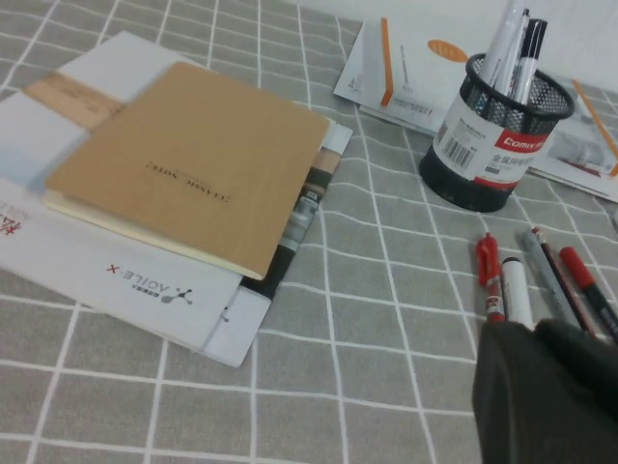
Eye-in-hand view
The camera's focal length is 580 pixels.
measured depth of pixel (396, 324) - 0.375 m
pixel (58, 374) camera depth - 0.289 m
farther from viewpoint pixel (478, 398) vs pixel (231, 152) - Pixel (231, 152)
